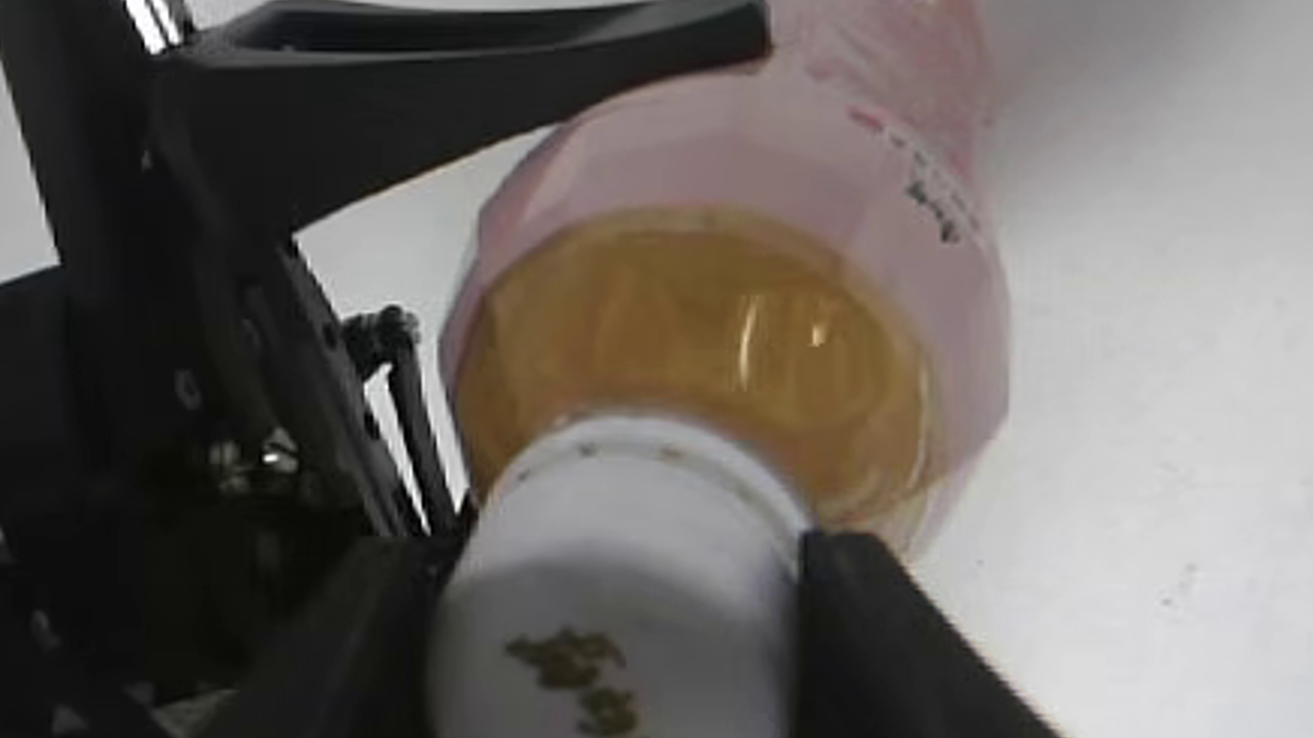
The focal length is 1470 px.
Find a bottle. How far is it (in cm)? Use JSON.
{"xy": [724, 344], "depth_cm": 14.3}
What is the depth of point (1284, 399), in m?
0.288
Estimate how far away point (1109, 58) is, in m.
0.289
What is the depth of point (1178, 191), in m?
0.288
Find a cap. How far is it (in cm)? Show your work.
Location: (609, 670)
Endpoints: (435, 621), (792, 648)
Size in pixels = √((792 − 435)² + (648 − 621)²) = 358 px
True size ≈ 2.7 cm
Distance from the camera = focal length × true size ÷ size in pixels = 1470 × 2.7 ÷ 358 = 11.1 cm
